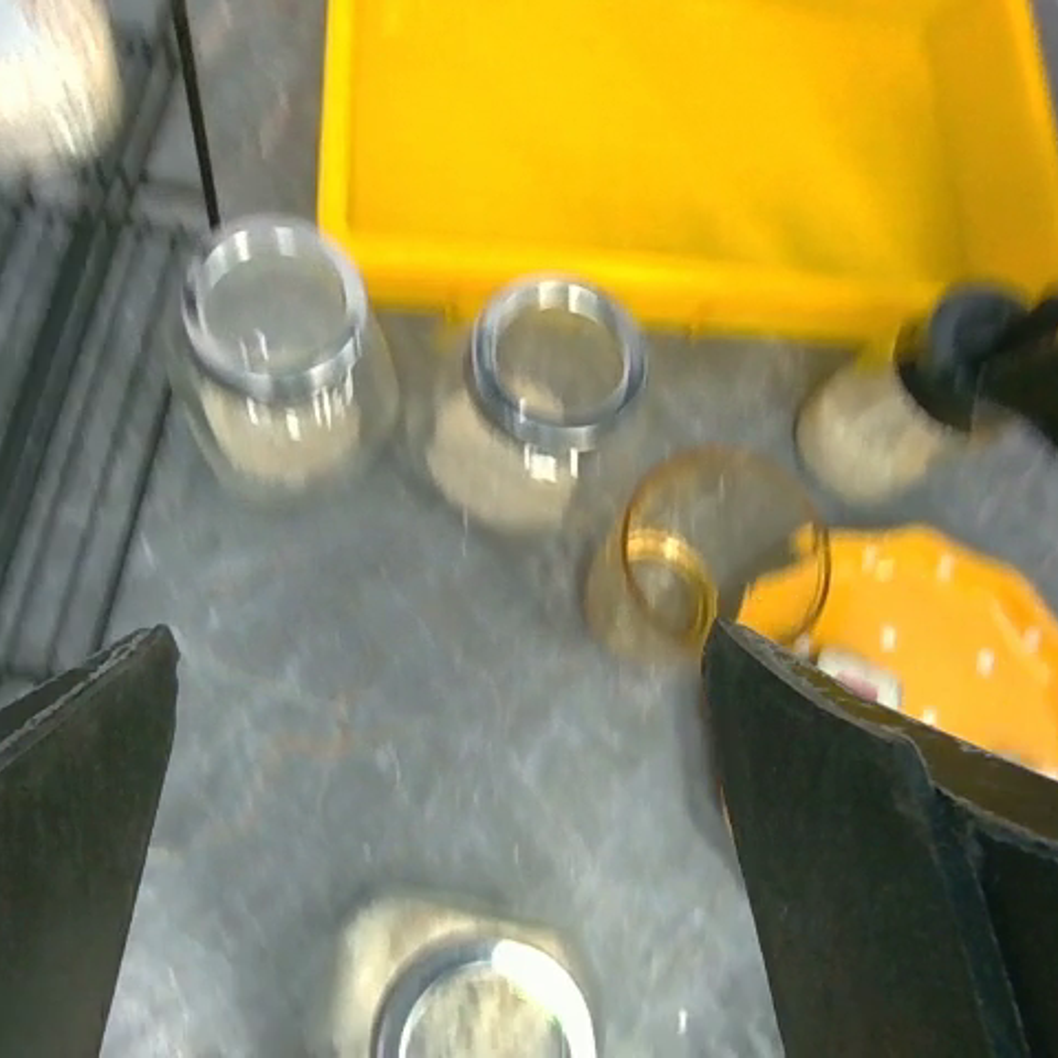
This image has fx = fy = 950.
> In an upside-down mirrored copy of this picture, flipped only top to bottom, which half holds the jar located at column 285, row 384: left or right?
left
> Is the left half of the image free of the jar?
no
> Which vertical edge of the frame is the closest one to the yellow tray located at column 772, row 159, left or right?
right
